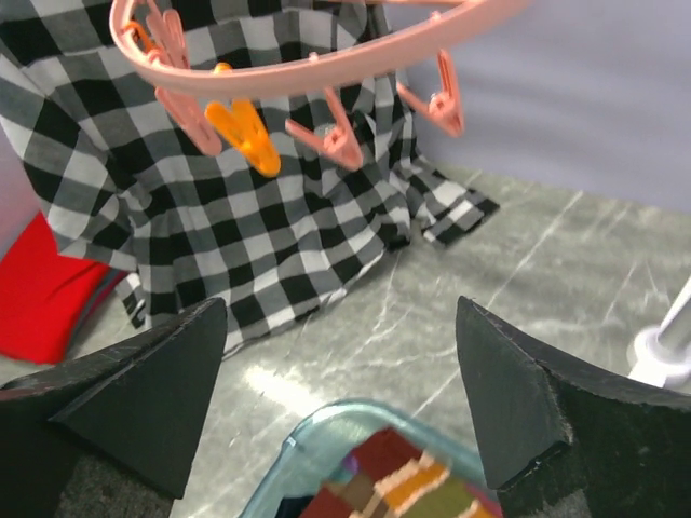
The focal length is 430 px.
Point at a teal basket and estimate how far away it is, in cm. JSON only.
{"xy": [313, 453], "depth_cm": 41.9}
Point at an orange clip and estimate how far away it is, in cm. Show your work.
Location: (239, 124)
Opposite edges: (234, 147), (261, 121)
Apparent size = sqrt((261 - 234)**2 + (147 - 121)**2) = 37 px
Actual size ~ 2.5 cm
Distance from the camera = focal length * actual size / apparent size = 430 * 2.5 / 37 = 29.1 cm
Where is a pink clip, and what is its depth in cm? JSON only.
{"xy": [339, 145], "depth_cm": 25.2}
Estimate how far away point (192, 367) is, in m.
0.12
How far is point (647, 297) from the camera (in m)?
0.51
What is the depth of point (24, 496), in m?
0.06
